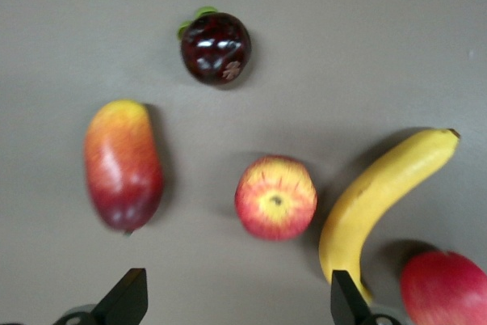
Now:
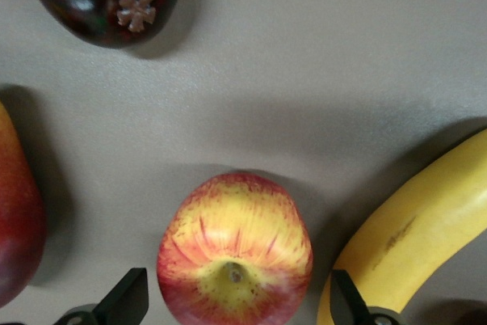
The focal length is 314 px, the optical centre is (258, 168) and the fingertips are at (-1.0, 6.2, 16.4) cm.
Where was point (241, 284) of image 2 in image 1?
[280, 206]
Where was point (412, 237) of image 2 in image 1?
[371, 189]
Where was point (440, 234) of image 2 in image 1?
[386, 189]
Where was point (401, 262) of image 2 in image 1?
[365, 204]
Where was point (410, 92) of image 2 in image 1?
[374, 112]
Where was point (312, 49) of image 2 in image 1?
[317, 87]
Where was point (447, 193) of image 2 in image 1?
[390, 167]
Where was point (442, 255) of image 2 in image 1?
[388, 201]
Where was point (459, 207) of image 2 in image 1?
[397, 174]
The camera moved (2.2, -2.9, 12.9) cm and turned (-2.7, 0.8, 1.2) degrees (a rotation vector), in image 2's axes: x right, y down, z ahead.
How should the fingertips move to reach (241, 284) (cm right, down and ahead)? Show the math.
Match in image 1: (280, 206)
Lens distortion: small
With the camera's turn undone = (280, 206) rotated by (2.7, -0.8, -1.2) degrees = (276, 191)
Disparity in y = 191 - 284 = -93 px
Pixels from centre = 191 - 168 = 23 px
Depth = (focal length * move down - pixels from centre * move ahead) / disparity = (314 * (-2.9) - 23 * 12.9) / (-93) = (-910.6 - 296.7) / (-93) = -1207.3 / (-93) = 13.0 cm
Right of the camera = (x - centre x) * depth / focal length = (241 - 258) * 13.0 / 314 = -0.7 cm
Down from the camera = (y - centre y) * depth / focal length = (284 - 168) * 13.0 / 314 = 4.8 cm
From the fingertips = (right, down, depth) - fingertips = (-0.7, 4.8, 13.0) - (-1.0, 6.2, 16.4) = (0.3, -1.4, -3.4) cm
Would the fingertips close on that exact spot? maybe
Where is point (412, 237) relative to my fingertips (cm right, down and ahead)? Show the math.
Match in image 1: (371, 189)
Lens distortion: small
With the camera's turn undone = (371, 189) rotated by (2.7, -0.8, -1.2) degrees = (366, 172)
Disparity in y = 172 - 237 = -65 px
Pixels from centre = 172 - 168 = 4 px
Depth = (focal length * move down - pixels from centre * move ahead) / disparity = (314 * (-2.9) - 4 * 12.9) / (-65) = (-910.6 - 51.6) / (-65) = -962.2 / (-65) = 14.8 cm
Right of the camera = (x - centre x) * depth / focal length = (412 - 258) * 14.8 / 314 = 7.3 cm
Down from the camera = (y - centre y) * depth / focal length = (237 - 168) * 14.8 / 314 = 3.3 cm
From the fingertips = (right, down, depth) - fingertips = (7.3, 3.3, 14.8) - (-1.0, 6.2, 16.4) = (8.3, -2.9, -1.6) cm
Would the fingertips close on that exact spot? no
